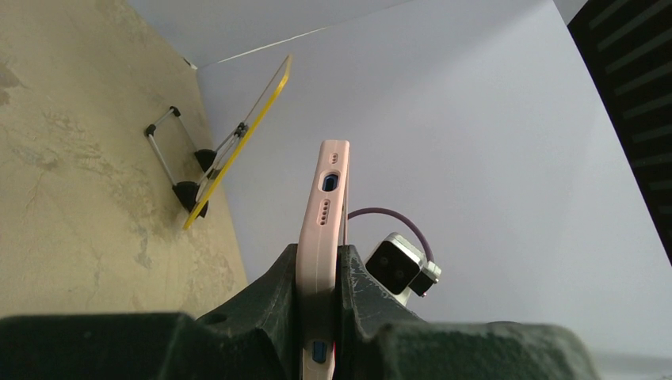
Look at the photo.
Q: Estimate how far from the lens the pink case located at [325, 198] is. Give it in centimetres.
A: 11.7
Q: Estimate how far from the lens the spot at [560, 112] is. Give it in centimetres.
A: 80.7
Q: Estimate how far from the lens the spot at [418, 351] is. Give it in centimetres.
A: 3.1
